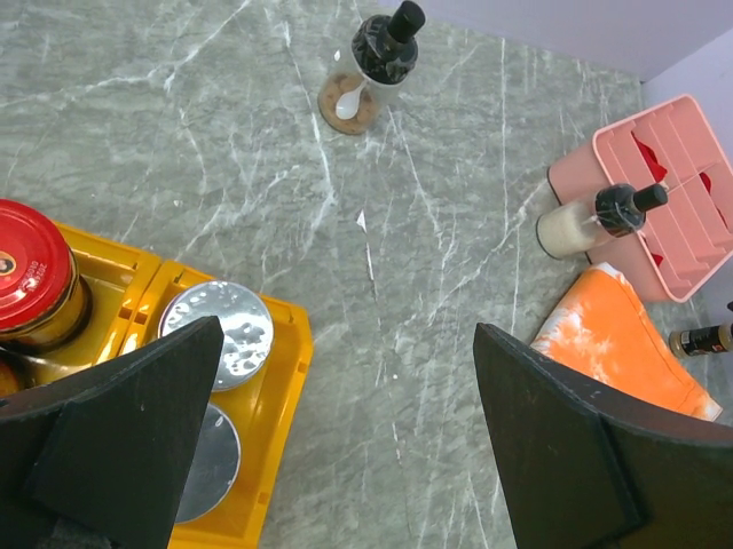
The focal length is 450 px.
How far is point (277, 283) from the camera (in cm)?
41.1
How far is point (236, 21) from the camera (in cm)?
45.8
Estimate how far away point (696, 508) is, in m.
0.05
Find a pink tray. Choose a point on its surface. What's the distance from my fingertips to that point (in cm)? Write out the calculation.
Where the fingertips would meet: at (347, 330), depth ≈ 14.9 cm
Pink tray: at (688, 233), depth ≈ 63.5 cm
Forward = object depth − fingertip depth = 63.5 − 14.9 = 48.6 cm
Right of the fingertips ≈ 47.0 cm
Down from the fingertips ≈ -8.0 cm
Distance = √(forward² + right² + down²) = √(48.6² + 47.0² + (-8.0)²) = 68.1 cm
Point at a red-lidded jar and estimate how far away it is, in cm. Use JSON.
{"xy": [44, 294], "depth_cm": 21.5}
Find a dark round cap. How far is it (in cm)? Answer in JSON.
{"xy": [653, 197], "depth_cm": 46.5}
